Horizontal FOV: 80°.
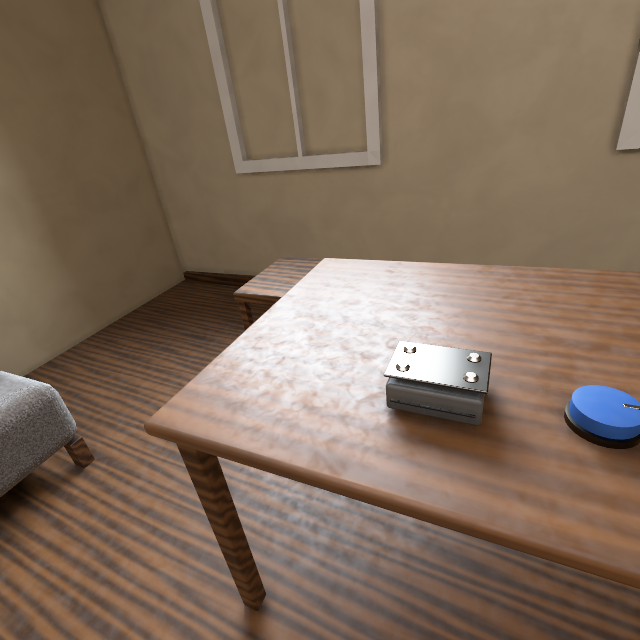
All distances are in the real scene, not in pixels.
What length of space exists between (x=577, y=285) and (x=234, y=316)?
2.272 metres

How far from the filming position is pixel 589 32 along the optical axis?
1.775m

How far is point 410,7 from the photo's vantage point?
1.996 meters

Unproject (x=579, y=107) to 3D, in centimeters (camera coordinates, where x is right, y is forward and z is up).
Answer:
(130.0, 191.8, 106.4)

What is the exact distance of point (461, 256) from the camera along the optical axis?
8.265ft

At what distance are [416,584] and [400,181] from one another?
6.984ft

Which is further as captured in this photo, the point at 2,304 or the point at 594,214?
the point at 2,304

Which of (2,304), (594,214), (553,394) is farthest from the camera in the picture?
(2,304)

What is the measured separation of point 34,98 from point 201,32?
112.6cm

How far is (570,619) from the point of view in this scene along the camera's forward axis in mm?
1051

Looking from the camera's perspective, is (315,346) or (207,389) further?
(315,346)

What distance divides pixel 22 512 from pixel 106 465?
32.8 cm

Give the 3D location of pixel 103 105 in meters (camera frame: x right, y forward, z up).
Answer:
(-1.577, 2.790, 1.562)

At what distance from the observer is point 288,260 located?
220.7cm

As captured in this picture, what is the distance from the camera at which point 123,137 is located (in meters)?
2.960

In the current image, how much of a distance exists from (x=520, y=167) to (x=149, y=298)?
2.949m

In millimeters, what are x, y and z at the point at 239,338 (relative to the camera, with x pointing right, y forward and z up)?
(-219, 1040, -50)

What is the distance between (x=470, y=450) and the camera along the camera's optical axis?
63.2 centimetres

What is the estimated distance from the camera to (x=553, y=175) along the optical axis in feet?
6.889

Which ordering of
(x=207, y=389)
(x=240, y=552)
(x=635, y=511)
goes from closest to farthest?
(x=635, y=511) → (x=207, y=389) → (x=240, y=552)

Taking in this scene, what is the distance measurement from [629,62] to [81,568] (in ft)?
10.135

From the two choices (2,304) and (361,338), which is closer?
(361,338)

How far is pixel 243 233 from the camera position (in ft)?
10.336
